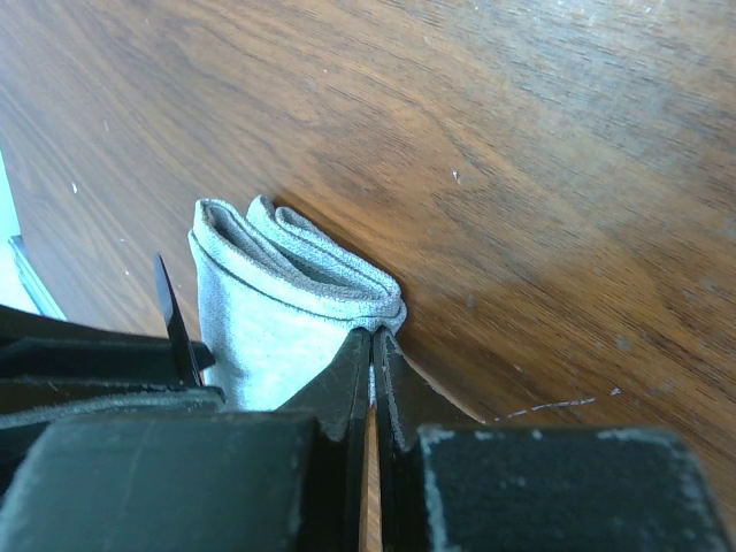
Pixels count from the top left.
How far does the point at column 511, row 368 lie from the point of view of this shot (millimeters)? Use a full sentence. The distance from the camera to the point at column 511, row 368 is 125 mm.
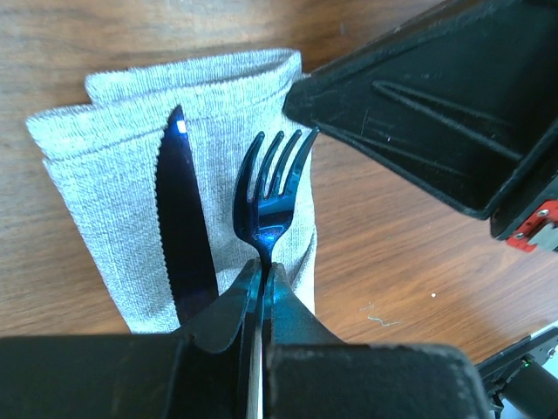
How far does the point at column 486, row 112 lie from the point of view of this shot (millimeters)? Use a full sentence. The distance from the camera to the point at column 486, row 112 is 100 mm.
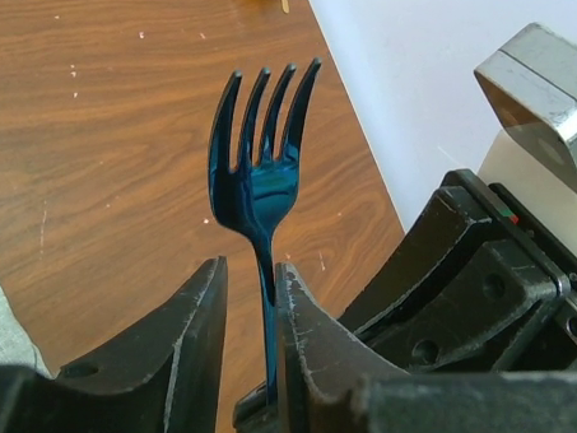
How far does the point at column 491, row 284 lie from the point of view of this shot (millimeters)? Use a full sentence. The distance from the camera to the point at column 491, row 284 is 160 mm.
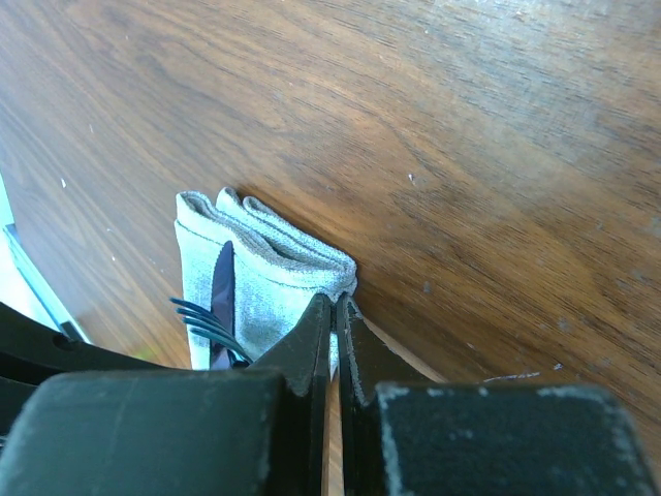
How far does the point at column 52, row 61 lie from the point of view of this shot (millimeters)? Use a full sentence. The distance from the camera to the point at column 52, row 61 is 272 mm.
